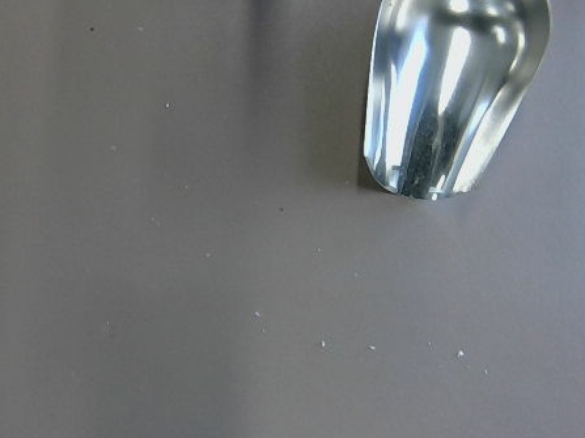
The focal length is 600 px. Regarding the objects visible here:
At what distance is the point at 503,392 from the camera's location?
0.365 metres

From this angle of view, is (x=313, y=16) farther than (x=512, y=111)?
Yes

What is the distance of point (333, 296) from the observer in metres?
0.365

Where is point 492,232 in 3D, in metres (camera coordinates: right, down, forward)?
(0.120, 0.008, 0.371)

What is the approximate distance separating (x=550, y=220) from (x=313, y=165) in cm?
14.6

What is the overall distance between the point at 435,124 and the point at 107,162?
0.198 meters

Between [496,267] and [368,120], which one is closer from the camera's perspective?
[368,120]

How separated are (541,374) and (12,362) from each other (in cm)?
31.0

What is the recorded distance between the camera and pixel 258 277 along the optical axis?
1.196 ft

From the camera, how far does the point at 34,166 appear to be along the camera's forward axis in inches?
14.34

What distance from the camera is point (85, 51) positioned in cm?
37.1

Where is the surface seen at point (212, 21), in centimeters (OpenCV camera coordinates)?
(-5.1, -12.5, 37.5)

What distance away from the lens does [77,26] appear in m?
0.372

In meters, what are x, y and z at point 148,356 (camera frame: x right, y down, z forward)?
(-0.085, 0.081, 0.359)

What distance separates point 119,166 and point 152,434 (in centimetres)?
16.0

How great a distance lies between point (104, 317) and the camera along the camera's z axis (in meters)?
0.360

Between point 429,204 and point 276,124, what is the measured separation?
10.5 cm

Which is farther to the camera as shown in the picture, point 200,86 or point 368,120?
point 200,86

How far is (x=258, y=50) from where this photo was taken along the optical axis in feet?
1.229

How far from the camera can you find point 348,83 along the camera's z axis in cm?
37.5

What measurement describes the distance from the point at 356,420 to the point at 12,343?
208 millimetres
